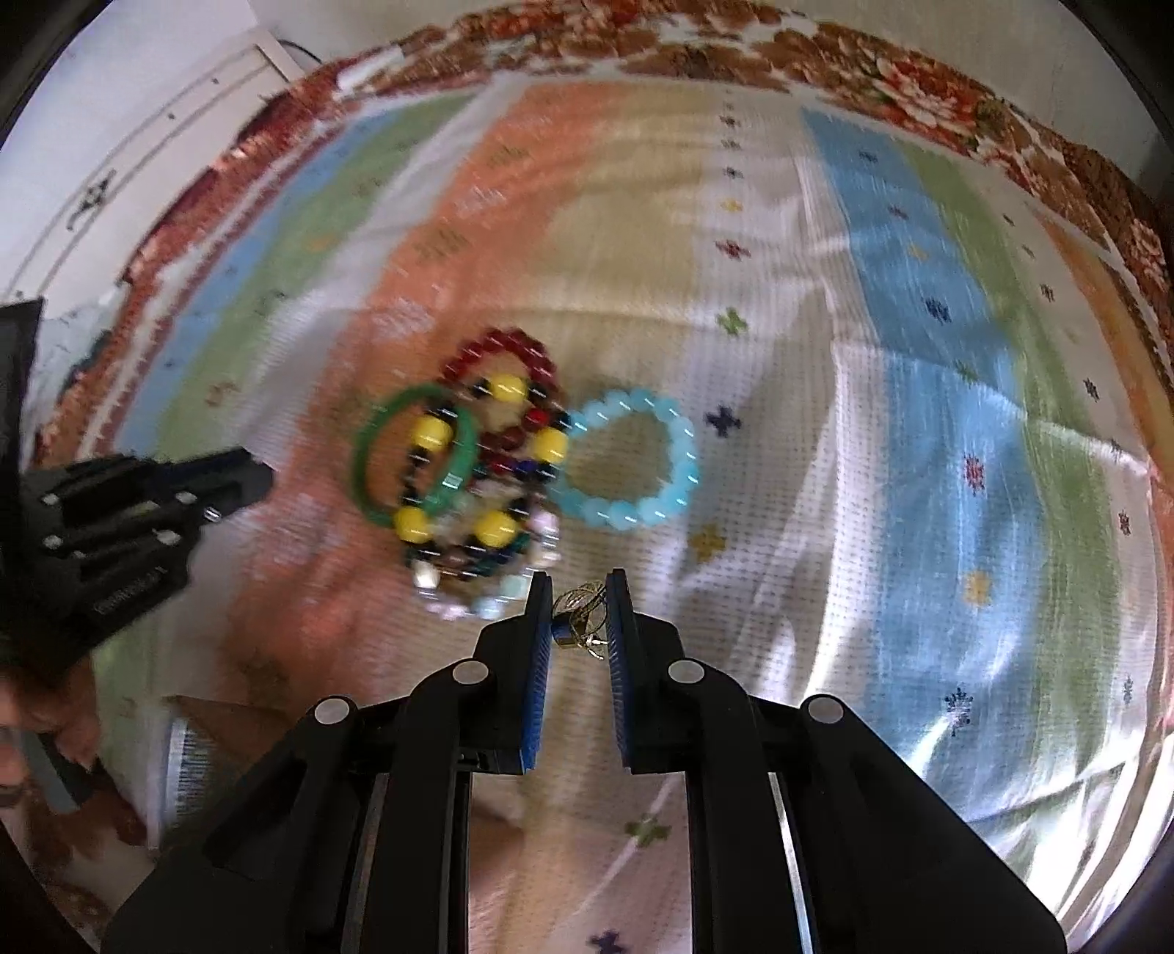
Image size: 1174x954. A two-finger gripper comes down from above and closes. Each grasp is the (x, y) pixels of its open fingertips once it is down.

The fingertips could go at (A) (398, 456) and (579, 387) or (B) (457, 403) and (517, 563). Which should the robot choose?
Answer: A

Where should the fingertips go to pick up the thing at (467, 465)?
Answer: [[402, 452], [593, 473]]

